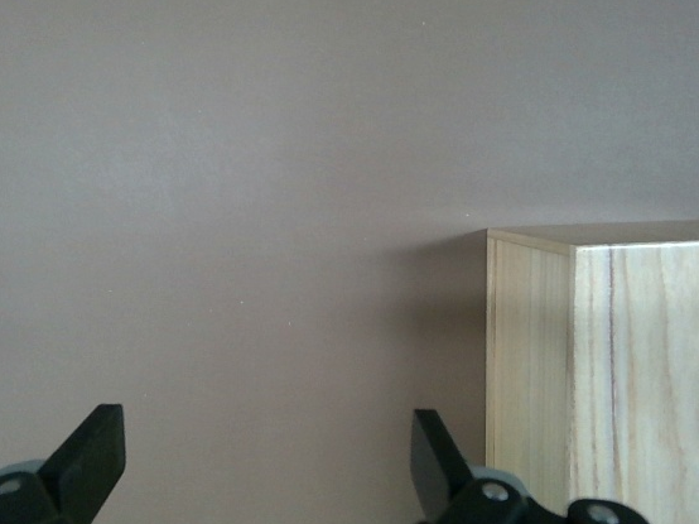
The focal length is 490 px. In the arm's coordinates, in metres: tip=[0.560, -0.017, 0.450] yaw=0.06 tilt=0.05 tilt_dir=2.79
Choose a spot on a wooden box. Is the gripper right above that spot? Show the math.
Wooden box: pixel (593, 323)
Going straight down, the gripper lands at: (308, 277)
Offset right in the image ≈ 0.243 m
Offset up in the image ≈ -0.018 m
Image right, in the arm's axes = (cos(yaw), sin(yaw)) = (cos(0.06), sin(0.06)) = (0.998, 0.060)
Image up, in the arm's axes = (-sin(yaw), cos(yaw)) = (-0.060, 0.998)
Move = offset right · image right + offset up · image up = 0.243 · (0.998, 0.060) + (-0.018) · (-0.060, 0.998) = (0.244, -0.003) m
Target = tip + move = (0.560, -0.017) + (0.244, -0.003) = (0.804, -0.020) m
Length of the move = √(0.244² + (-0.003)²) = 0.244 m
Lined up (within 0.02 m)? 0.244 ≥ 0.02, so no
